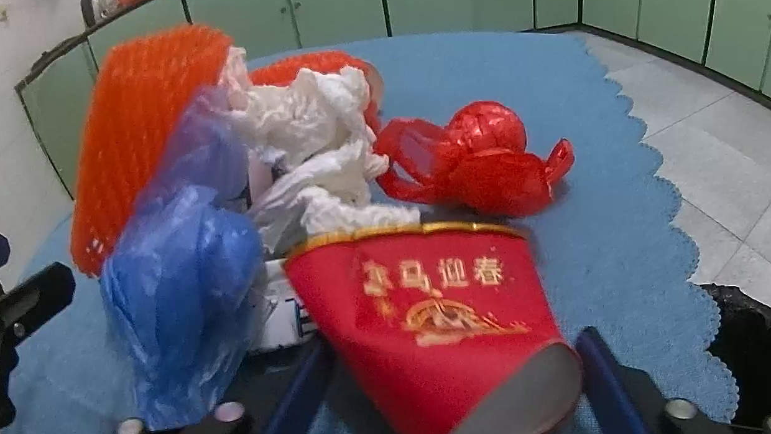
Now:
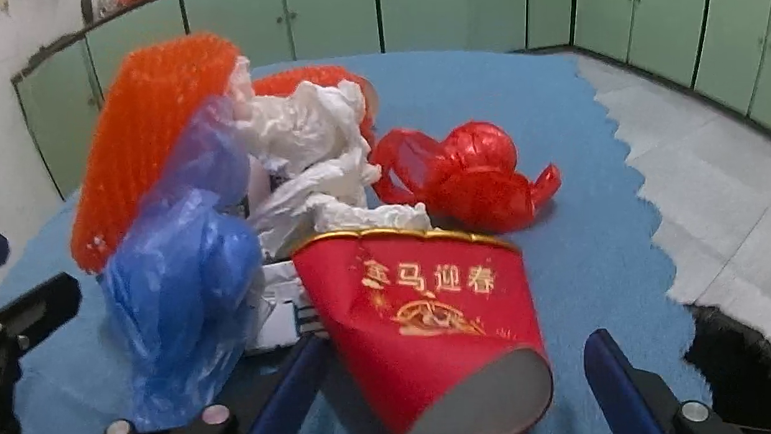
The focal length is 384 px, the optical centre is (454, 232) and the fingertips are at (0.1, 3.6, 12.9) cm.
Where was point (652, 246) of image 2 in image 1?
[671, 229]
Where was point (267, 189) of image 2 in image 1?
[268, 181]
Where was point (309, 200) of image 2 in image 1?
[300, 193]
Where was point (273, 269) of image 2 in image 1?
[274, 265]
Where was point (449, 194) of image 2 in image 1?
[458, 181]
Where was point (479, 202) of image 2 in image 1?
[490, 187]
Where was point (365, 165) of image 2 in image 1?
[369, 155]
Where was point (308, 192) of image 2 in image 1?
[303, 185]
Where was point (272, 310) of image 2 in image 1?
[273, 309]
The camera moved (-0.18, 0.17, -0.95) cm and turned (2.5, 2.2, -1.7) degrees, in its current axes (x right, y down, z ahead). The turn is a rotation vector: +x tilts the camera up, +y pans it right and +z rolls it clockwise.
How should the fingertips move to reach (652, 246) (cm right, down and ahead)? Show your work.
In image 1: (671, 229)
Lens distortion: too large to triangulate
Depth ≈ 17.6 cm
Right of the camera ≈ 10.0 cm
Down from the camera ≈ 0.8 cm
From the fingertips = (right, down, depth) - fingertips = (10.0, 0.8, 17.6) - (0.1, 3.6, 12.9) = (9.9, -2.8, 4.7) cm
Between the fingers? no
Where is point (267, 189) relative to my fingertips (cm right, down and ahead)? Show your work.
In image 1: (268, 181)
Lens distortion: large, but it mostly cancels out here
With the camera's turn undone = (268, 181) rotated by (-2.5, -2.2, 1.7) degrees = (252, 191)
Disparity in x = 252 - 267 = -15 px
Pixels from centre = 252 - 454 = -202 px
Depth = (focal length · move right - pixels from centre · move ahead) / disparity = (384 · (-0.18) - (-202) · (-0.95)) / (-15) = (-69.12 - 191.9) / (-15) = -261.02 / (-15) = 17.4 cm
Right of the camera ≈ -9.3 cm
Down from the camera ≈ -2.1 cm
From the fingertips = (right, down, depth) - fingertips = (-9.3, -2.1, 17.4) - (0.1, 3.6, 12.9) = (-9.4, -5.7, 4.5) cm
Between the fingers? no
